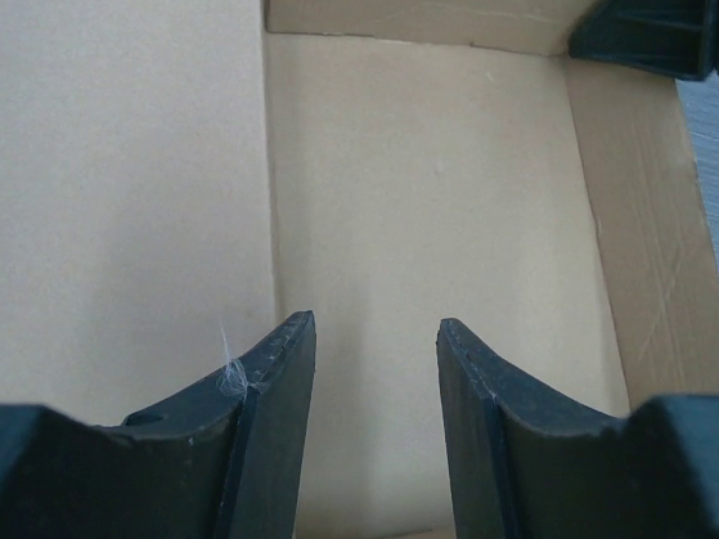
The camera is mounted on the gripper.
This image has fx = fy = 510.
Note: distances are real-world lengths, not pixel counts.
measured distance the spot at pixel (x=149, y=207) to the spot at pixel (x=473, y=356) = 17.9 cm
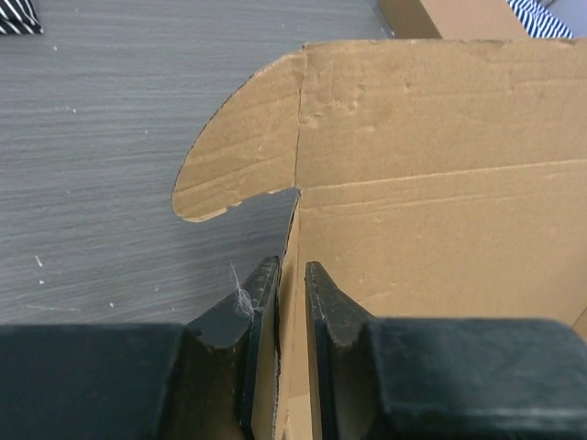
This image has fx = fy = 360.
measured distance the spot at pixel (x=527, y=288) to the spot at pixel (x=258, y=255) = 22.3 cm
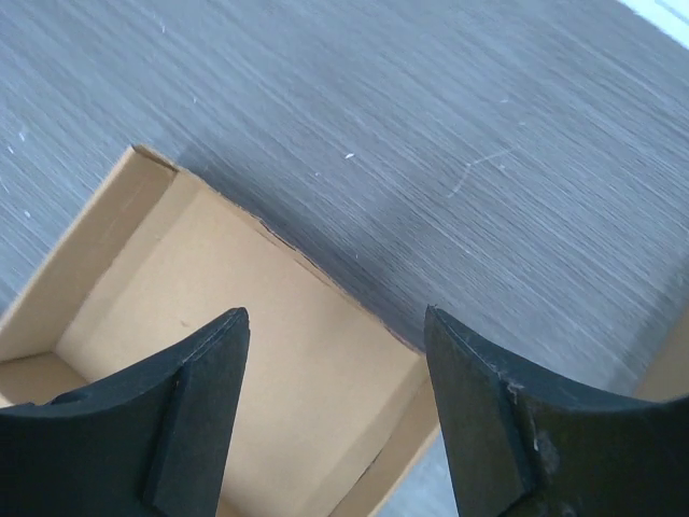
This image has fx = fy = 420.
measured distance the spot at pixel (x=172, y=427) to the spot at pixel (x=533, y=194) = 29.1 cm
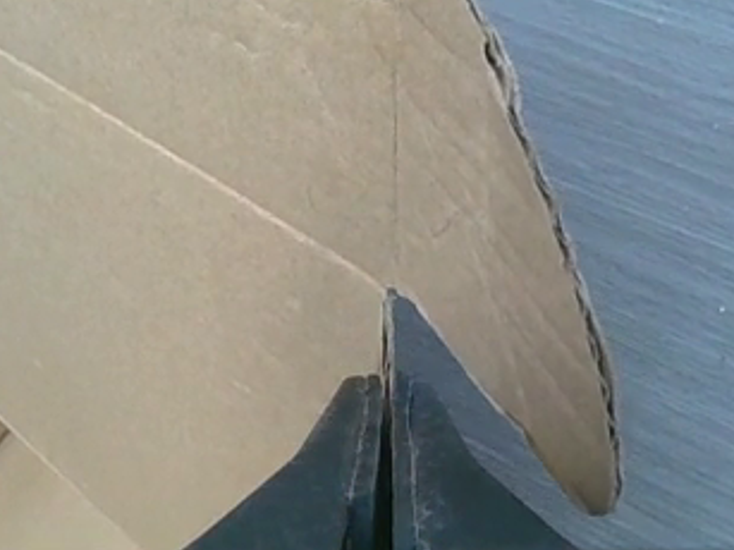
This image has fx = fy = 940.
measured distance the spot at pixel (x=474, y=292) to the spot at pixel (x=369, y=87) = 3.2 cm
